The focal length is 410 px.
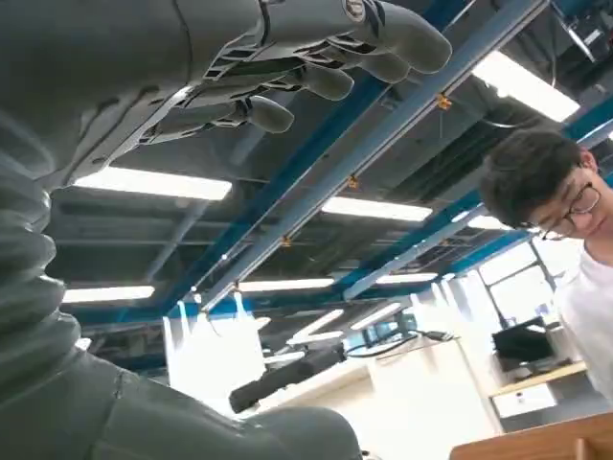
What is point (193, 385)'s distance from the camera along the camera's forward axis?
4.015 meters

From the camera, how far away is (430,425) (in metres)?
0.525

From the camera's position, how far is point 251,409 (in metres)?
0.776

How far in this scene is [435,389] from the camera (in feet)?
1.806

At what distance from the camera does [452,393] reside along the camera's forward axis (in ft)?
1.828

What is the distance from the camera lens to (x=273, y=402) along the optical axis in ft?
2.453

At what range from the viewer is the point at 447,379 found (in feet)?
1.850
